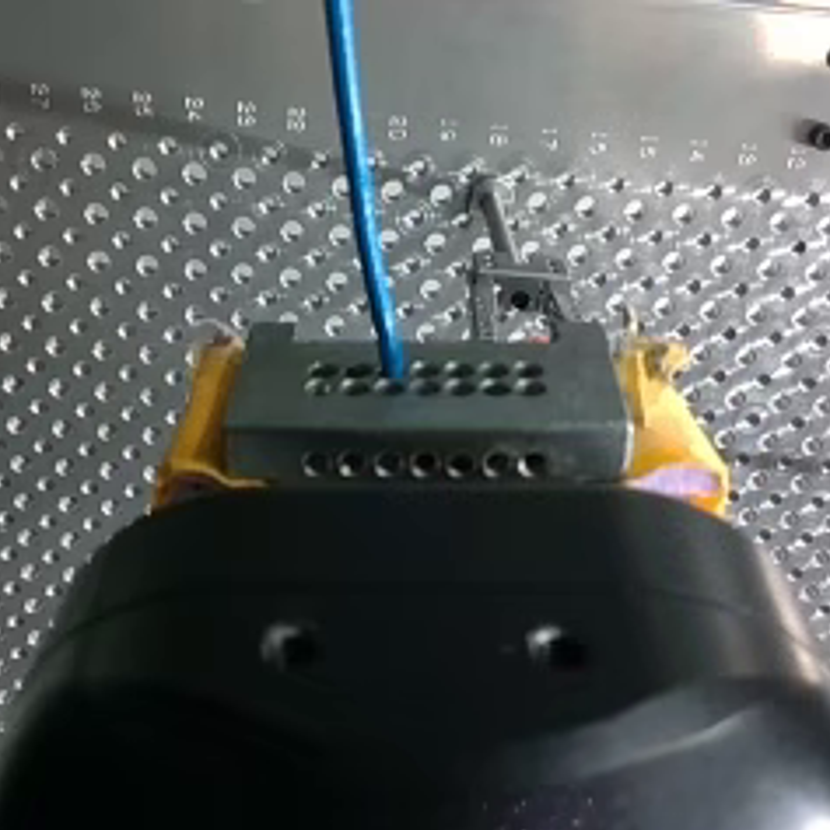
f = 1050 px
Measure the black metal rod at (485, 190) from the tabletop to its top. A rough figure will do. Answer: Approx. 61 mm.
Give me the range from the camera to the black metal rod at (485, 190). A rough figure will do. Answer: Approx. 426 mm.
